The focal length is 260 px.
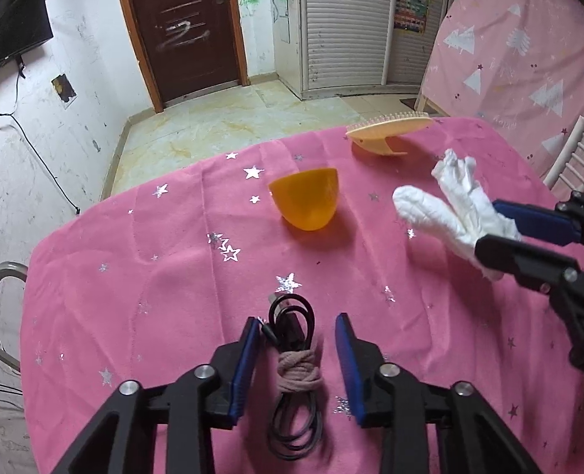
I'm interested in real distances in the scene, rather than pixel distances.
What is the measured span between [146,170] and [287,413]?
1.705 metres

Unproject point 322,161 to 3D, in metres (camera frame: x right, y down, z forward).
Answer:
(0.023, -0.059, 0.193)

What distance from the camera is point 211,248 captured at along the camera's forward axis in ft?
0.495

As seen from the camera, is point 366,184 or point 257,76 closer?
point 366,184

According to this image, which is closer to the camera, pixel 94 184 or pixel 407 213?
pixel 407 213

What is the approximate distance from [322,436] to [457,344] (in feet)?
0.285

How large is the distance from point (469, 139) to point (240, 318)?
0.291m

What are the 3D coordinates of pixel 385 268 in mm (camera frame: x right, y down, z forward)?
(54, 18, 139)

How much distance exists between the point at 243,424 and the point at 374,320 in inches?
3.31

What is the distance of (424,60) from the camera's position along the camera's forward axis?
1.686 m

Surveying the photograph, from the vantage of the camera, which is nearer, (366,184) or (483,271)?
(483,271)

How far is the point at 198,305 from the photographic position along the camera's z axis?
0.130 meters

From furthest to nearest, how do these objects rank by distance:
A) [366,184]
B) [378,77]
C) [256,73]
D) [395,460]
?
[256,73] → [378,77] → [366,184] → [395,460]

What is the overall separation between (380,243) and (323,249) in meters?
0.036

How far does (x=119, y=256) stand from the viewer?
151 millimetres

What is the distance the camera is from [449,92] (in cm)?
115.4

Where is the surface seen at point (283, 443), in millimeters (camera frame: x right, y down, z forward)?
(-4, 92, 87)

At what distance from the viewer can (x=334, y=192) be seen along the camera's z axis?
145 mm

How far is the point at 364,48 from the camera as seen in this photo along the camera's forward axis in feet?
4.932

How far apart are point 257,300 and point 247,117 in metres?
1.805

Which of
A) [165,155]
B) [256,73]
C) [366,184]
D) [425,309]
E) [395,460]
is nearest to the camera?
[395,460]

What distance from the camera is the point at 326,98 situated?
181.0cm

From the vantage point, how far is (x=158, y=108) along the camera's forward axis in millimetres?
1884
